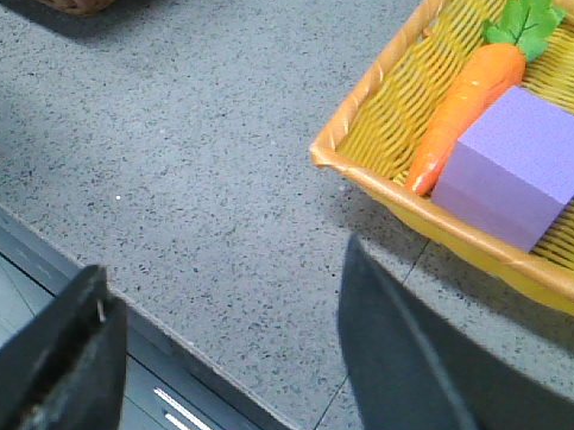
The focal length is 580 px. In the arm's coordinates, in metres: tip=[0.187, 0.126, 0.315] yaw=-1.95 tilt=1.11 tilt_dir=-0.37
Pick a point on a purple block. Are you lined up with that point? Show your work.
Purple block: at (519, 163)
Where the gripper would land if it went straight down: below the picture
Offset right in the picture ≈ 0.147 m
Offset up in the picture ≈ 0.141 m
Picture right, in the arm's axes = (cos(yaw), sin(yaw)) = (cos(-1.95), sin(-1.95)) = (-0.370, -0.929)
Picture up, in the arm's axes = (-sin(yaw), cos(yaw)) = (0.929, -0.370)
Move = offset right × picture right + offset up × picture up = 0.147 × (-0.370, -0.929) + 0.141 × (0.929, -0.370) = (0.077, -0.189) m
Goal = tip + move = (0.187, 0.126) + (0.077, -0.189) = (0.264, -0.063) m
Length of the move = √(0.077² + (-0.189)²) = 0.204 m
Lined up (within 0.02 m)? 0.204 ≥ 0.02, so no
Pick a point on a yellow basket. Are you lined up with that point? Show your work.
Yellow basket: at (369, 139)
Where the gripper would land if it went straight down: below the picture
Offset right in the picture ≈ 0.080 m
Offset up in the picture ≈ 0.183 m
Picture right, in the arm's axes = (cos(yaw), sin(yaw)) = (cos(-1.95), sin(-1.95)) = (-0.370, -0.929)
Picture up, in the arm's axes = (-sin(yaw), cos(yaw)) = (0.929, -0.370)
Move = offset right × picture right + offset up × picture up = 0.080 × (-0.370, -0.929) + 0.183 × (0.929, -0.370) = (0.140, -0.142) m
Goal = tip + move = (0.187, 0.126) + (0.140, -0.142) = (0.327, -0.016) m
Length of the move = √(0.140² + (-0.142)²) = 0.199 m
Lined up (within 0.02 m)? 0.199 ≥ 0.02, so no
